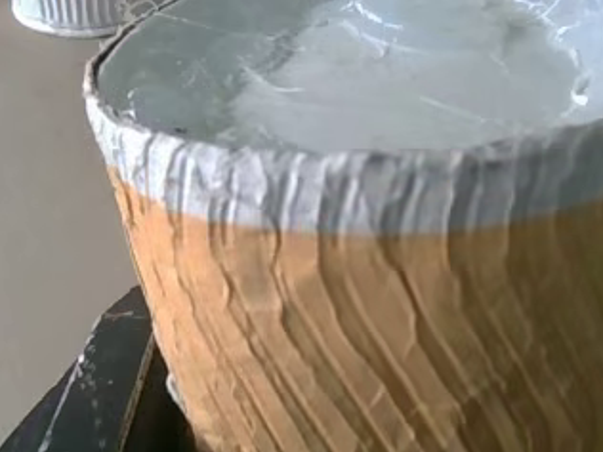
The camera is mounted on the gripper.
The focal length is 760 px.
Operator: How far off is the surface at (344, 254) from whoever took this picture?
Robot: Approximately 2.1 inches
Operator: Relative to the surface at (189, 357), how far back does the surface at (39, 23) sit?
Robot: Approximately 8.1 inches
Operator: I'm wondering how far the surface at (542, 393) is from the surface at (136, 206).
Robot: Approximately 1.4 inches
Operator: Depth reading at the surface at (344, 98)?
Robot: Approximately 2.6 inches
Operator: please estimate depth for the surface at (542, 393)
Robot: Approximately 2.2 inches
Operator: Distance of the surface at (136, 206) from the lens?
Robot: Approximately 2.4 inches
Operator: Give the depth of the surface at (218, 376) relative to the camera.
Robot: Approximately 2.4 inches
